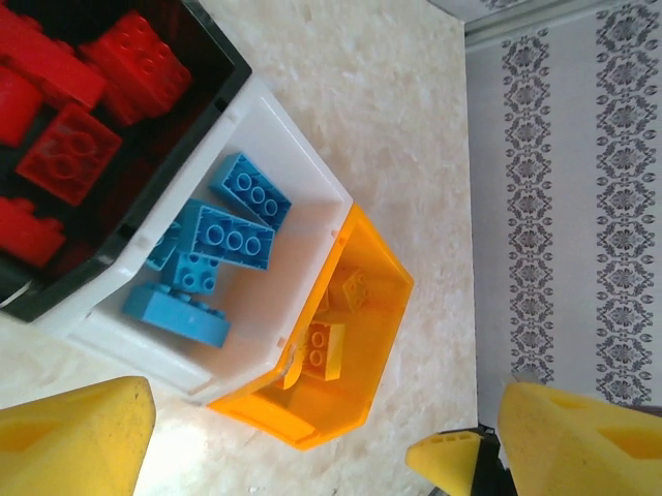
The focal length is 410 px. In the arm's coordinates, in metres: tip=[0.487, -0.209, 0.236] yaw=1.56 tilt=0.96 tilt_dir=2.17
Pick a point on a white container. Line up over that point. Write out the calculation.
White container: at (263, 304)
Going straight down, the gripper lands at: (71, 324)
Gap right in the image ≈ 0.119 m
Gap up in the image ≈ 0.003 m
Image right, in the arm's axes = (cos(yaw), sin(yaw)) = (cos(1.56), sin(1.56)) = (0.011, 1.000)
Image up, in the arm's axes = (-sin(yaw), cos(yaw)) = (-1.000, 0.011)
Move = gap right * image right + gap up * image up = 0.119 * (0.011, 1.000) + 0.003 * (-1.000, 0.011) = (-0.002, 0.119) m
New position = tip + move = (0.487, -0.209) + (-0.002, 0.119) = (0.485, -0.090) m
Distance to move = sqrt((-0.002)^2 + 0.119^2) = 0.119 m
Lined up before the move (within 0.02 m)? 0.119 >= 0.02, so no
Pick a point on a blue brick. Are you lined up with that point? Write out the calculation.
Blue brick: at (212, 233)
Going straight down, the gripper lands at: (71, 324)
Gap right in the image ≈ 0.085 m
Gap up in the image ≈ 0.053 m
Image right, in the arm's axes = (cos(yaw), sin(yaw)) = (cos(1.56), sin(1.56)) = (0.011, 1.000)
Image up, in the arm's axes = (-sin(yaw), cos(yaw)) = (-1.000, 0.011)
Move = gap right * image right + gap up * image up = 0.085 * (0.011, 1.000) + 0.053 * (-1.000, 0.011) = (-0.052, 0.086) m
New position = tip + move = (0.487, -0.209) + (-0.052, 0.086) = (0.435, -0.123) m
Distance to move = sqrt((-0.052)^2 + 0.086^2) = 0.100 m
Lined up (within 0.02 m)? 0.100 >= 0.02, so no
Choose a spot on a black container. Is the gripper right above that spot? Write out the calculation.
Black container: at (157, 145)
Going straight down, the gripper lands at: (71, 324)
Gap right in the image ≈ 0.036 m
Gap up in the image ≈ 0.097 m
Image right, in the arm's axes = (cos(yaw), sin(yaw)) = (cos(1.56), sin(1.56)) = (0.011, 1.000)
Image up, in the arm's axes = (-sin(yaw), cos(yaw)) = (-1.000, 0.011)
Move = gap right * image right + gap up * image up = 0.036 * (0.011, 1.000) + 0.097 * (-1.000, 0.011) = (-0.097, 0.037) m
New position = tip + move = (0.487, -0.209) + (-0.097, 0.037) = (0.390, -0.172) m
Distance to move = sqrt((-0.097)^2 + 0.037^2) = 0.104 m
Lined up (within 0.02 m)? 0.104 >= 0.02, so no
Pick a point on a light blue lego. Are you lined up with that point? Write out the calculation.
Light blue lego: at (152, 304)
Going straight down, the gripper lands at: (71, 324)
Gap right in the image ≈ 0.048 m
Gap up in the image ≈ 0.007 m
Image right, in the arm's axes = (cos(yaw), sin(yaw)) = (cos(1.56), sin(1.56)) = (0.011, 1.000)
Image up, in the arm's axes = (-sin(yaw), cos(yaw)) = (-1.000, 0.011)
Move = gap right * image right + gap up * image up = 0.048 * (0.011, 1.000) + 0.007 * (-1.000, 0.011) = (-0.006, 0.048) m
New position = tip + move = (0.487, -0.209) + (-0.006, 0.048) = (0.481, -0.161) m
Distance to move = sqrt((-0.006)^2 + 0.048^2) = 0.048 m
Lined up (within 0.02 m)? 0.048 >= 0.02, so no
